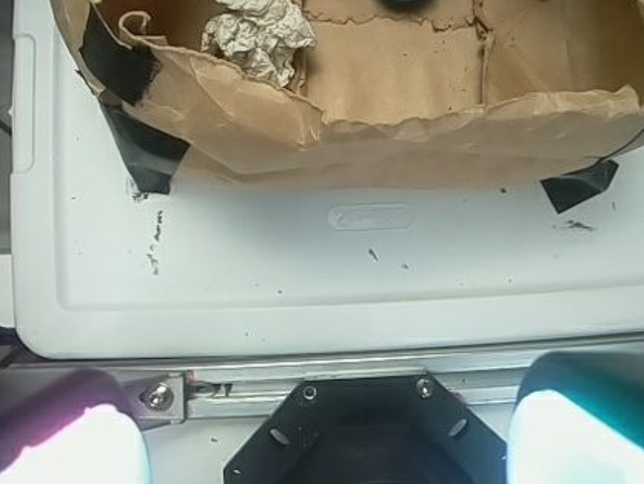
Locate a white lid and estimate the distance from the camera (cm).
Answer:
(378, 261), 28.6 cm

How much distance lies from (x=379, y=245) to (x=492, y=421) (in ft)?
0.381

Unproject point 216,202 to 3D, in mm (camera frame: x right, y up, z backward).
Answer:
(-60, 22, -287)

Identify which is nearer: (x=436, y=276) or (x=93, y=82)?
(x=93, y=82)

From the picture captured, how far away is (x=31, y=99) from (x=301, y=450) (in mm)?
251

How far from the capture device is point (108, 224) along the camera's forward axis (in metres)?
0.286

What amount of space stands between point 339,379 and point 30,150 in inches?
8.74

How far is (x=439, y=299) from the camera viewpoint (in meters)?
0.286

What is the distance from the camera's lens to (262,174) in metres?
0.192

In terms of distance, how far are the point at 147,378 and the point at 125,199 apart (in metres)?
0.102

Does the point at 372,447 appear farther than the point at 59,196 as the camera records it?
No

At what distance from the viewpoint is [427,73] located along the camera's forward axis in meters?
0.289

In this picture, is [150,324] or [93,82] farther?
[150,324]

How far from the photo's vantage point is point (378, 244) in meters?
0.287

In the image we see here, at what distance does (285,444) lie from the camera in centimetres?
26.5

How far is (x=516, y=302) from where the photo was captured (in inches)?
11.28

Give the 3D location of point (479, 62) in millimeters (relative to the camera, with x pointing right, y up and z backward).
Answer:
(91, 103, -289)

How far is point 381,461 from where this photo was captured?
0.705ft
